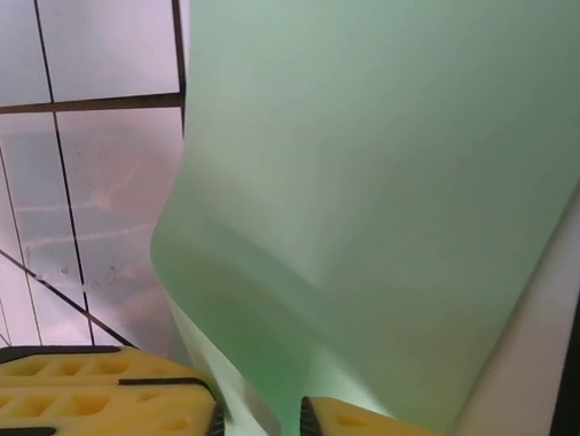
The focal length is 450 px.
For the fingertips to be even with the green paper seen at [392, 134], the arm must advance 0.6 inches.
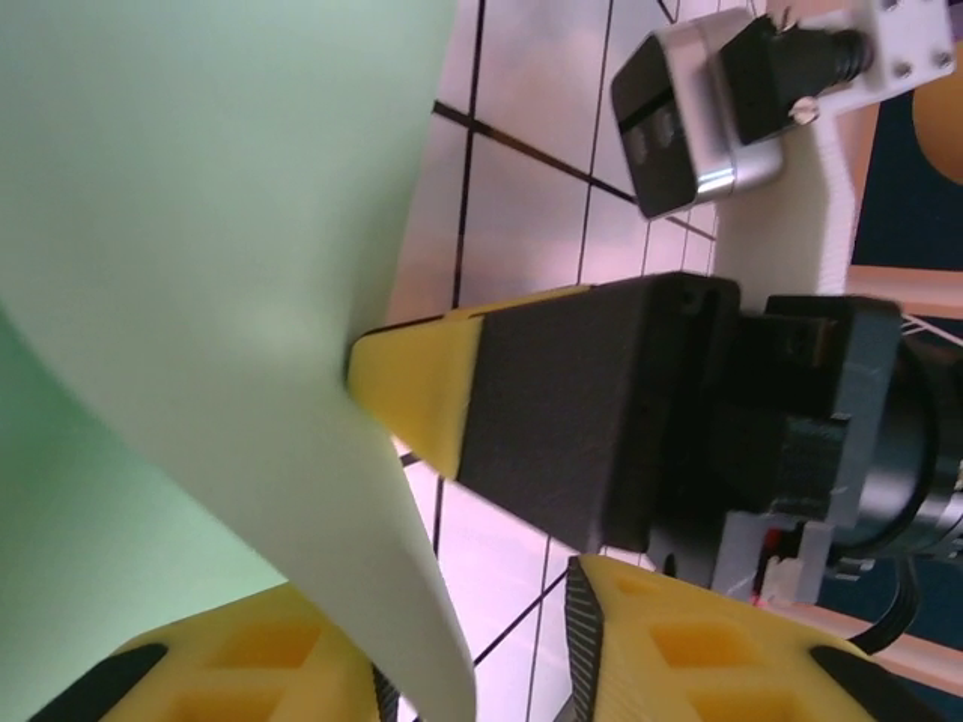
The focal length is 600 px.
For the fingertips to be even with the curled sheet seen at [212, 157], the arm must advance 1.8 inches.
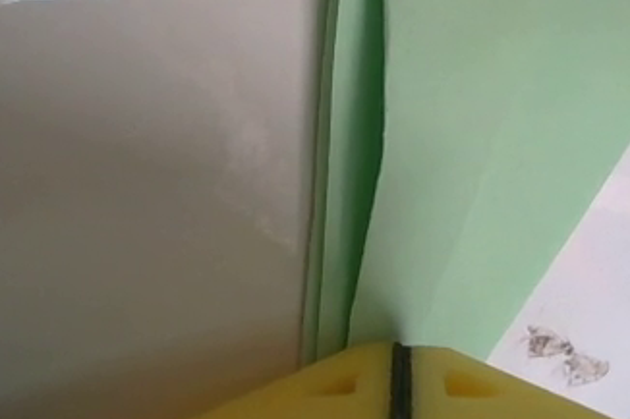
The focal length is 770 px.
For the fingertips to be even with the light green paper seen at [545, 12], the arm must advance 1.3 inches.
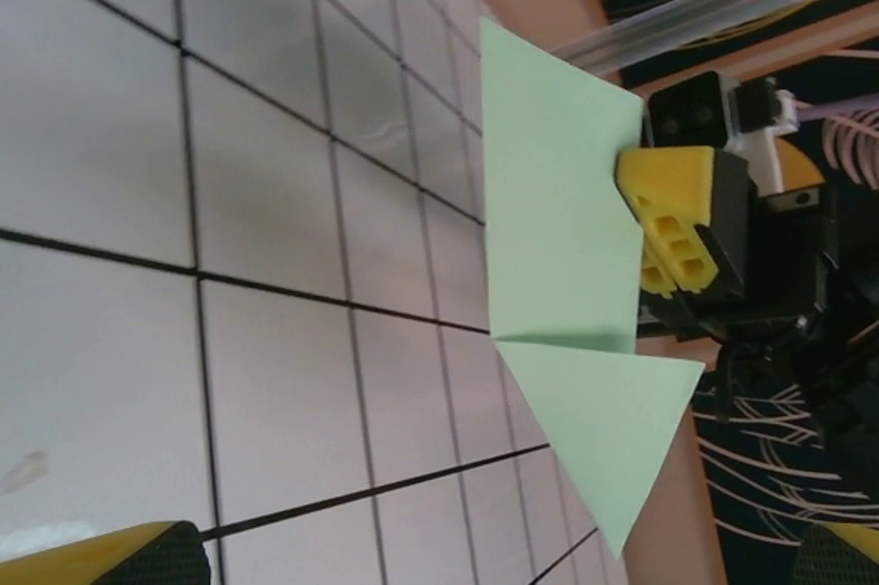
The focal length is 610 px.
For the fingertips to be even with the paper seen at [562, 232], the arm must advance 5.1 inches.
